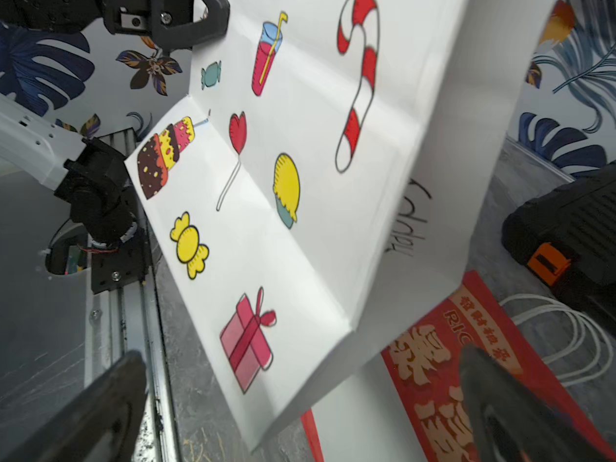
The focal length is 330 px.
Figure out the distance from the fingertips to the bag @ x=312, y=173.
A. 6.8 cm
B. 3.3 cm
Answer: A.
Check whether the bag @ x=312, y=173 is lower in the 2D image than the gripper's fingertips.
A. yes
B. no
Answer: B.
